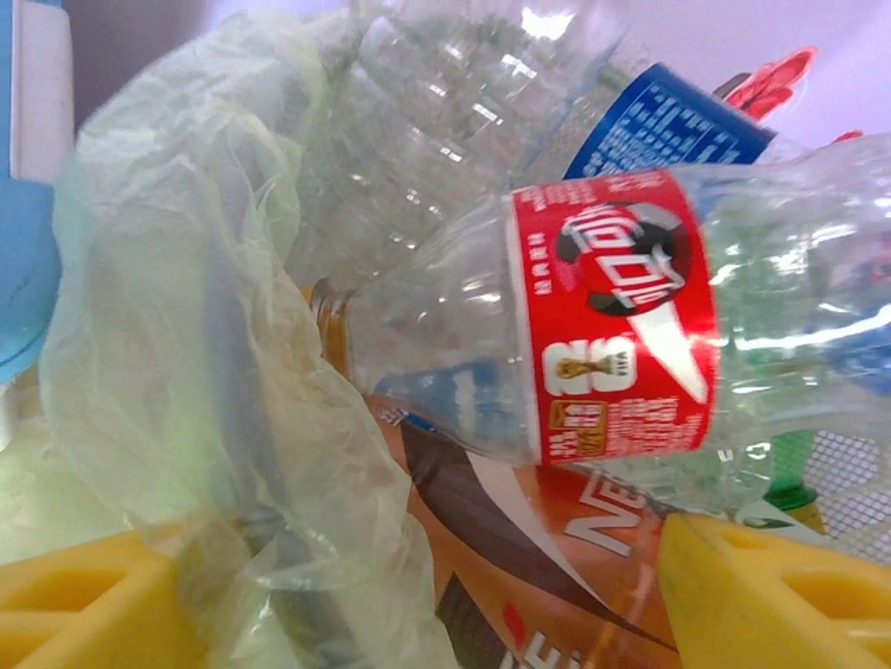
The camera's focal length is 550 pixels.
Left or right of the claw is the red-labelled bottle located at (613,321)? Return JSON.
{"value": "right"}
